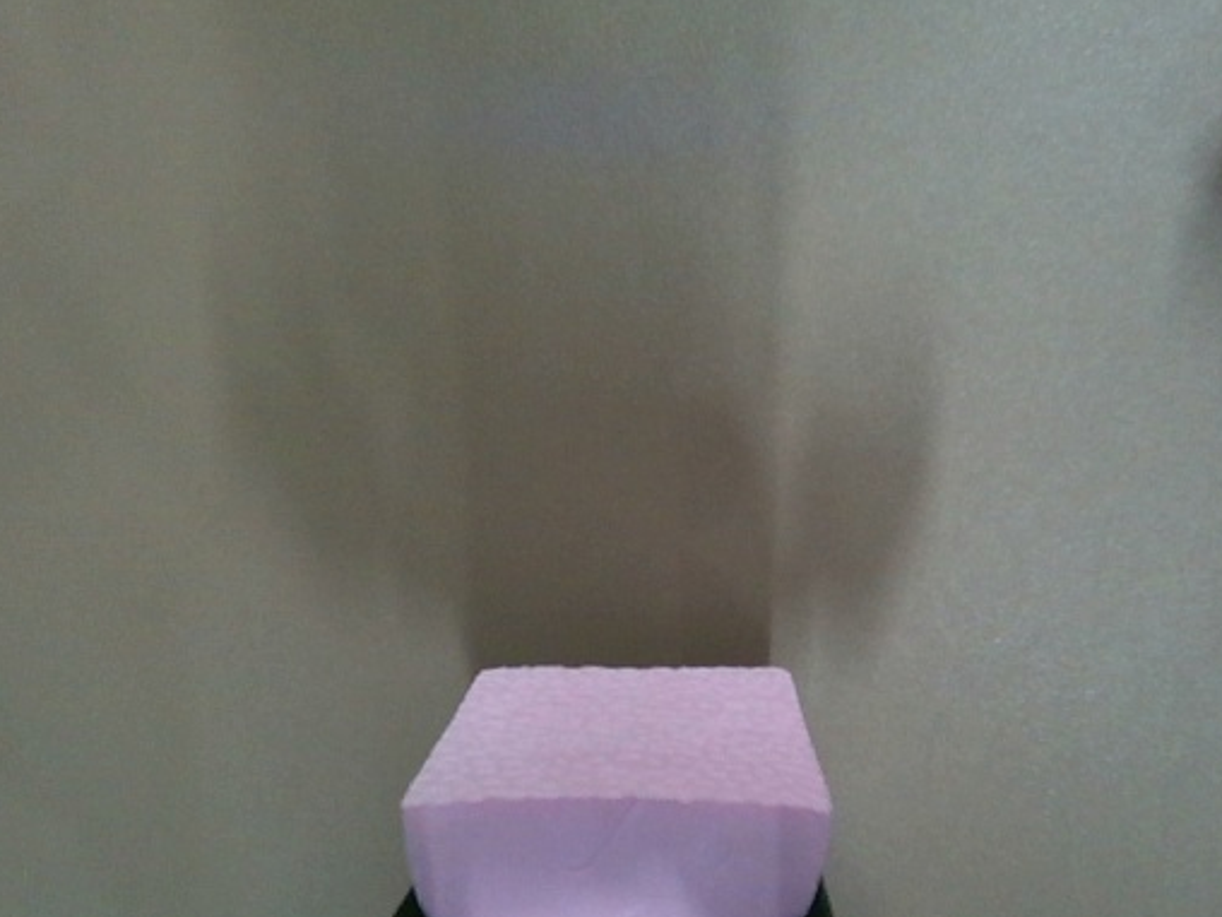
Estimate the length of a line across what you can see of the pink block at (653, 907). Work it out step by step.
Physical size: about 5.3 cm
Opposite edges: (426, 907), (807, 907)
Size in pixels = 807 - 426 = 381 px
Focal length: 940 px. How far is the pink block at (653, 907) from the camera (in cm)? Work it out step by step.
Distance = focal length * physical size / size in pixels = 940 * 5.3 / 381 = 13.1 cm
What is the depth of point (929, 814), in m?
0.202
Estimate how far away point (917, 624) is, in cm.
19.1
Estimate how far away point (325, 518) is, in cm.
20.7
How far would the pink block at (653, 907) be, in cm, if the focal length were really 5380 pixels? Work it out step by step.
Distance = focal length * physical size / size in pixels = 5380 * 5.3 / 381 = 74.8 cm
